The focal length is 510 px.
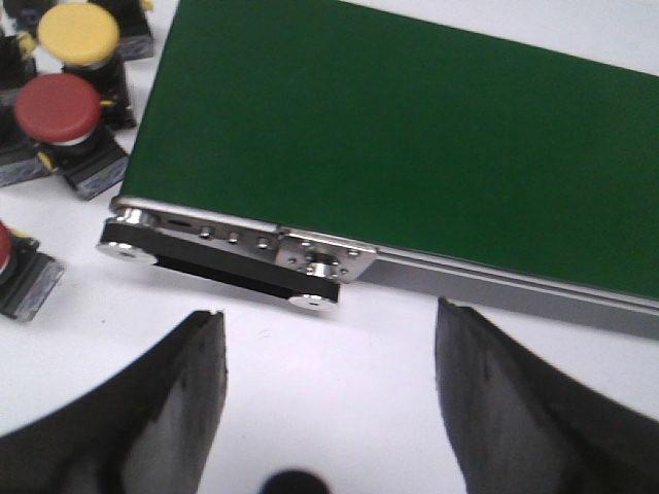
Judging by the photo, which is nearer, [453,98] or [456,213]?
[456,213]

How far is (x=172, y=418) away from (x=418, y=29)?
0.284 meters

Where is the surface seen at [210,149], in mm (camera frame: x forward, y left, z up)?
(259, 61, 39)

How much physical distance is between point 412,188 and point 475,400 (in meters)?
0.183

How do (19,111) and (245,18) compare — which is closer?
(19,111)

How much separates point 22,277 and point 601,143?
0.328 metres

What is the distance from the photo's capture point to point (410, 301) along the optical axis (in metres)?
0.325

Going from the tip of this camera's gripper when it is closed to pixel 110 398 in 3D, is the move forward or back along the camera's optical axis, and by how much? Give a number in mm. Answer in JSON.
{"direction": "back", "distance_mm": 40}

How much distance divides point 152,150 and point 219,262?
2.55 inches

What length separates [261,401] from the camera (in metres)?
0.289

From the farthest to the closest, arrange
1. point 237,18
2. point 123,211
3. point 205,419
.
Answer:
1. point 237,18
2. point 123,211
3. point 205,419

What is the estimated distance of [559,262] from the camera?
0.271 meters

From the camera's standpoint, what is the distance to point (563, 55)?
0.323 meters

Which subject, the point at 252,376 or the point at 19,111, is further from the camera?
the point at 252,376

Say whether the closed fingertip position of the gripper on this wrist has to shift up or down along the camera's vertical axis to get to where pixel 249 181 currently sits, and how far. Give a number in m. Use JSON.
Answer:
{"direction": "up", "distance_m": 0.056}

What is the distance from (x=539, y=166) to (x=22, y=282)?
0.284 meters

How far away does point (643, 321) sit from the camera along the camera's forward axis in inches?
13.24

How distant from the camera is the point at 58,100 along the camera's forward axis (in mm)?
248

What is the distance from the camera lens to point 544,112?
0.304 metres

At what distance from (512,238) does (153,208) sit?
0.184 meters

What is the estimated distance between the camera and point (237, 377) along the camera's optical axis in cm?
29.2

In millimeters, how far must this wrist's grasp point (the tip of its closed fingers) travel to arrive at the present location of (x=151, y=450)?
49

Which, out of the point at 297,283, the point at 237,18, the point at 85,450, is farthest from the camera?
the point at 237,18

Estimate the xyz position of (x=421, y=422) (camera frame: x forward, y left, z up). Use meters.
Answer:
(0.300, -0.054, -0.116)

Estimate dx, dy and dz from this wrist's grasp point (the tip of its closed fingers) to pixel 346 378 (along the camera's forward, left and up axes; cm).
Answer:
(18.5, -1.0, -5.7)

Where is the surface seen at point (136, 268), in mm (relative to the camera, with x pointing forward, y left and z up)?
(303, 115, -25)

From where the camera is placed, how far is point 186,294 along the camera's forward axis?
303mm
